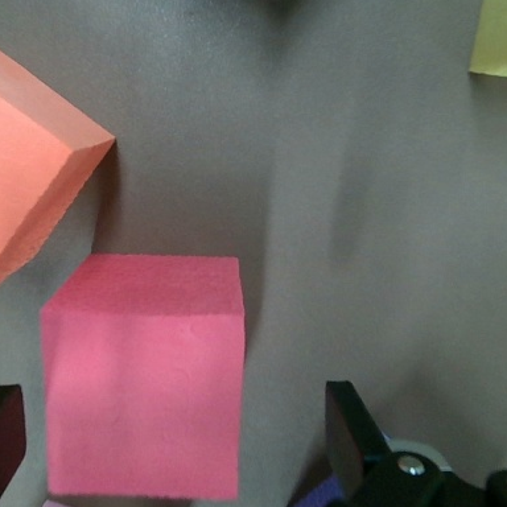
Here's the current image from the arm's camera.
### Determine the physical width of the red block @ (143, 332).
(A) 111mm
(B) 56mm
B

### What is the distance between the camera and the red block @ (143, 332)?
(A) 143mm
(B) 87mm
A

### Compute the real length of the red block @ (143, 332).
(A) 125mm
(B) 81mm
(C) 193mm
B

